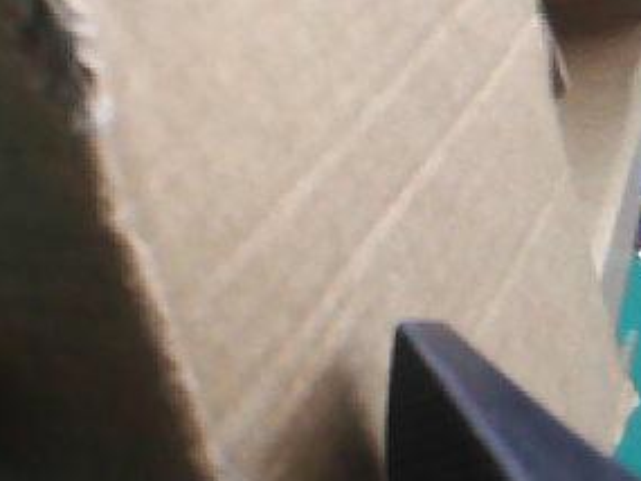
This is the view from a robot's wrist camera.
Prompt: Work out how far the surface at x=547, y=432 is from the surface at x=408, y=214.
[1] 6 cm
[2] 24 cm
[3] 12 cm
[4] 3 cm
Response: [1] 6 cm

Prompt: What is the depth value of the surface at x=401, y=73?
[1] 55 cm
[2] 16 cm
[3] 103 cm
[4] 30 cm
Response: [2] 16 cm

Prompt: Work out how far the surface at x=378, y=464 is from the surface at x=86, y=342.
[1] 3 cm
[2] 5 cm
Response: [2] 5 cm

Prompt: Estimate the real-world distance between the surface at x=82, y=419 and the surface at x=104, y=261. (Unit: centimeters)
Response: 2 cm.

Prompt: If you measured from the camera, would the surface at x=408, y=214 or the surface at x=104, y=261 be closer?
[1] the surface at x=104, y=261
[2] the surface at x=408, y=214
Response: [1] the surface at x=104, y=261

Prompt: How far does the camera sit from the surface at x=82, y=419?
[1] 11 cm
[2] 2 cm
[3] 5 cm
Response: [1] 11 cm

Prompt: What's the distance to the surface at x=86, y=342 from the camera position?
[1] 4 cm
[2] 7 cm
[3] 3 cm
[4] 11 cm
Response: [4] 11 cm

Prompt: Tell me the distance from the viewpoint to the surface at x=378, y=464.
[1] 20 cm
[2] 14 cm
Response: [2] 14 cm

